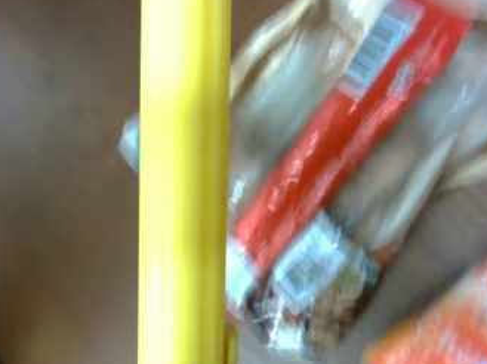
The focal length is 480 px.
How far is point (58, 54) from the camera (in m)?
0.325
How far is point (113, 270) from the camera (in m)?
0.311
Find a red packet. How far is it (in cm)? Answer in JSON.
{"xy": [422, 27], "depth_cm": 17.1}
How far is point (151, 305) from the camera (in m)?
0.075
